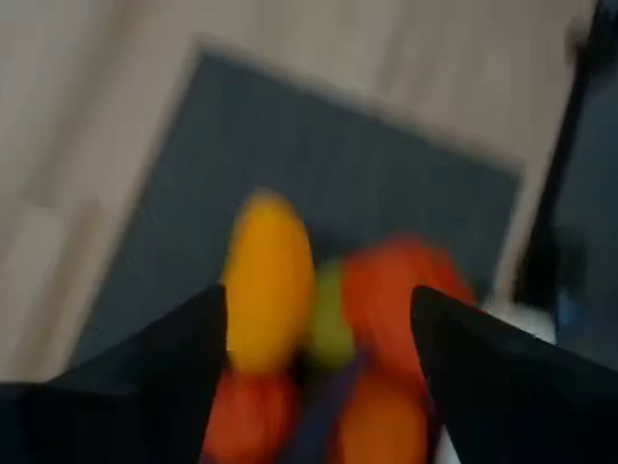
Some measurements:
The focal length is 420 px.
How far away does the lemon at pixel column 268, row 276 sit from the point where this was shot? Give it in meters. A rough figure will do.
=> 0.23 m
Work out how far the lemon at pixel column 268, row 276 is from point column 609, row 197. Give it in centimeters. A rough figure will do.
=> 41 cm
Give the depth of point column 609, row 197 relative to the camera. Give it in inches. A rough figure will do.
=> 18 in
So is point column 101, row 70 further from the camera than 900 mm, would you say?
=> no
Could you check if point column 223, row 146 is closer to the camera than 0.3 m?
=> no
